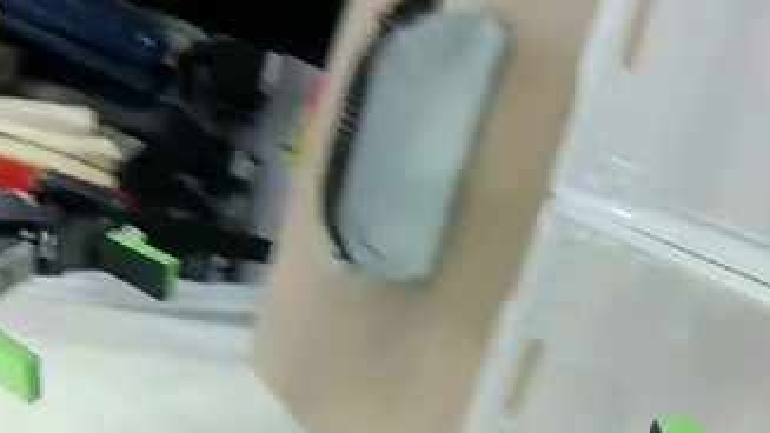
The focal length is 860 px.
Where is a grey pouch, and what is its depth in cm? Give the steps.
Pixel: (417, 95)
Edge pixels: (362, 272), (445, 7)
Size in the image = √((445 − 362)² + (272 − 7)²) = 278 px
Real size ≈ 20.5 cm
Depth = focal length × real size / size in the image = 860 × 20.5 / 278 = 63.4 cm
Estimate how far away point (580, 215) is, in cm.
45.3
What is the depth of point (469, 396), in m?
0.599
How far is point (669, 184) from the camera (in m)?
0.487
